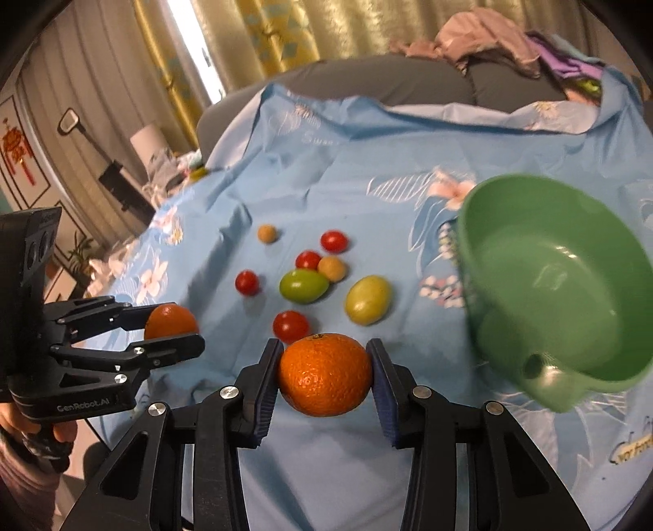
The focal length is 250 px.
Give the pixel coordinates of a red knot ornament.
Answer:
[16, 148]

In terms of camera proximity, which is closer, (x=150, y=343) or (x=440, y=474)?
(x=440, y=474)

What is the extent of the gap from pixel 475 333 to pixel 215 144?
0.75 metres

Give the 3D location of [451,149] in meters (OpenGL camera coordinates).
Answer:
(0.225, 0.233, -0.365)

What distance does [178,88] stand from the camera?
75.5cm

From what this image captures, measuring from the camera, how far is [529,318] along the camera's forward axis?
16.0 centimetres

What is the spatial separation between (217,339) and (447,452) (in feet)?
0.80

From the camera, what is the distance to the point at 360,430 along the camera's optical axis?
133 mm

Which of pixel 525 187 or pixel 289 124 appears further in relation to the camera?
pixel 289 124

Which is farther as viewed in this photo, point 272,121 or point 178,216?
point 272,121

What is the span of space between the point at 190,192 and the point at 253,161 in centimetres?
18.2

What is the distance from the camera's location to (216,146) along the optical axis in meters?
0.58

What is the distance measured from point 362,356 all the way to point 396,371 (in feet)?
0.05

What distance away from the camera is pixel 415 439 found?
0.06 meters

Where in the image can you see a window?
(191, 53)

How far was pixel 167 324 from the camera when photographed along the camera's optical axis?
142mm

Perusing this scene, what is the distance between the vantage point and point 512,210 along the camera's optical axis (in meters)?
0.19

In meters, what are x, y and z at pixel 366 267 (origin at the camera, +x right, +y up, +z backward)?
(0.042, 0.013, -0.253)

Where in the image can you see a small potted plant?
(80, 247)

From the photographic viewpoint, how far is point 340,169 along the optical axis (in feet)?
1.28
